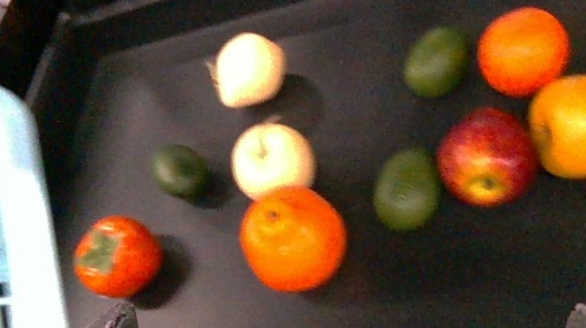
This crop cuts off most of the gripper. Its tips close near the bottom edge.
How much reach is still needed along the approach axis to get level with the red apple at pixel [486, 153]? 326 millimetres.
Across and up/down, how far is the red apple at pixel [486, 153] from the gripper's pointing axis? 141 millimetres to the right, then 115 millimetres down.
